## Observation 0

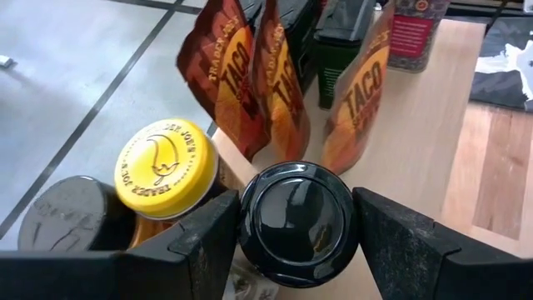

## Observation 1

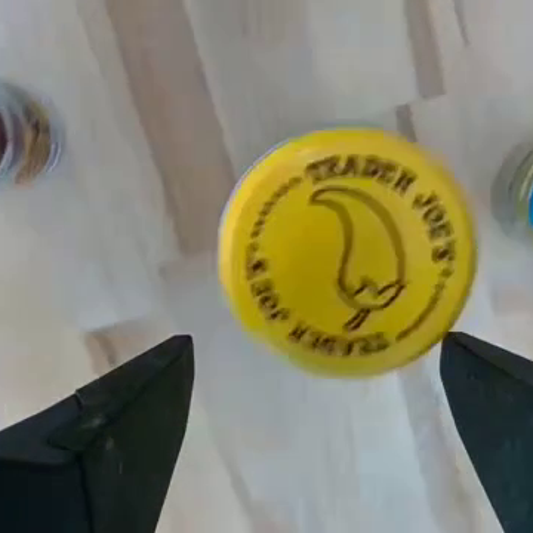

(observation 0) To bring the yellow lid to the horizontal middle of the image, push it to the right.
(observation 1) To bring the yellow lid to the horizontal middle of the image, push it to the left.
